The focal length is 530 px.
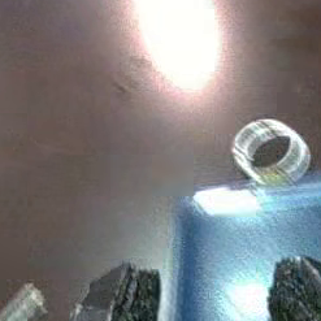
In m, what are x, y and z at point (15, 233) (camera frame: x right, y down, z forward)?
(-0.059, 0.030, 0.215)

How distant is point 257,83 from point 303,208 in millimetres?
73

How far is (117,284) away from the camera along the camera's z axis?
97 millimetres

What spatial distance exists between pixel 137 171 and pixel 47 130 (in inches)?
2.36

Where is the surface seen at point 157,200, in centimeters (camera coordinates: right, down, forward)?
(-0.1, 1.5, 20.1)

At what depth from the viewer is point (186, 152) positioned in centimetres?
21.3

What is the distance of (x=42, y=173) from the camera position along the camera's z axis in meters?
0.234

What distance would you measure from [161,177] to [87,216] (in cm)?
3.3

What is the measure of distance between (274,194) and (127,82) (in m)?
0.106

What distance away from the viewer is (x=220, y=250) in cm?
17.3

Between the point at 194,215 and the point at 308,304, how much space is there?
0.311ft

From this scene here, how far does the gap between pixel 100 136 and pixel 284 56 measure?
8.5cm

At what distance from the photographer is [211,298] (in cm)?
16.2

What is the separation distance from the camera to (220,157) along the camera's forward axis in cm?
20.5

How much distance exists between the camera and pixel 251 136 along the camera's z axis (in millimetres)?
207

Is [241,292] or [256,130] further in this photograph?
[256,130]

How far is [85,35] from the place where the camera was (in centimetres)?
29.8

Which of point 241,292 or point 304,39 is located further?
point 304,39

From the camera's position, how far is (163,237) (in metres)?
0.189

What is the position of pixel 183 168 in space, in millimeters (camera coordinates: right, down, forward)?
(9, 3, 208)
